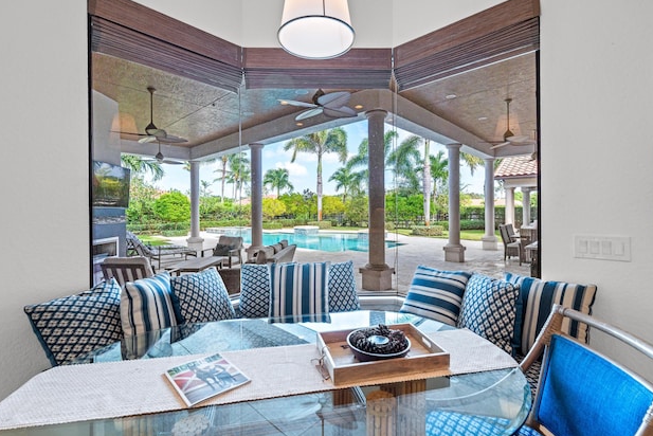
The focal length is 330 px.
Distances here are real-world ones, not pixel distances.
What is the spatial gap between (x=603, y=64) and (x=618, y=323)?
1432 millimetres

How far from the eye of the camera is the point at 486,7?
7.44ft

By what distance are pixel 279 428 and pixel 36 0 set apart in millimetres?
2487

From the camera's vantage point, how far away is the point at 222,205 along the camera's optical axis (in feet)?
9.37

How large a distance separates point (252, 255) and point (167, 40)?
74.2 inches

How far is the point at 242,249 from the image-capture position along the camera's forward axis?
3078 mm

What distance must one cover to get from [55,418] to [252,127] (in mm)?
2569

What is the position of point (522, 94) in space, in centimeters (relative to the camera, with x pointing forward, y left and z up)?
(229, -137, 86)

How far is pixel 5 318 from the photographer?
1.70 m

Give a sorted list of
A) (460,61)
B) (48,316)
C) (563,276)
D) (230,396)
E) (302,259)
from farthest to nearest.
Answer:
(302,259) → (460,61) → (563,276) → (48,316) → (230,396)

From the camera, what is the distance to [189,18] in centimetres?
240

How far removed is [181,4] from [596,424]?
3.16 m

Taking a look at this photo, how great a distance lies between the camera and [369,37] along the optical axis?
278cm

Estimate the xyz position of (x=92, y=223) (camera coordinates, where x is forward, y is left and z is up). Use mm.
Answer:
(2046, 1476, -36)

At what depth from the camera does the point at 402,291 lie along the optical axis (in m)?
3.23

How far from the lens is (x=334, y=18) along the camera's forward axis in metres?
1.40

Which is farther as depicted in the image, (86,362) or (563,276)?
(563,276)

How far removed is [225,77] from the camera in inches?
103

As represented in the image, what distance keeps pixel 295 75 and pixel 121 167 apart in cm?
153

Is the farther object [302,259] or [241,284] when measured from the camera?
[302,259]

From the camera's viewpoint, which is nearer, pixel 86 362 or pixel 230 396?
pixel 230 396

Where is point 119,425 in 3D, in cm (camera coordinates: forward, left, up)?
(94, 60, -60)

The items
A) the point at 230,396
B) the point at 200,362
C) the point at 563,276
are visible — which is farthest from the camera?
the point at 563,276
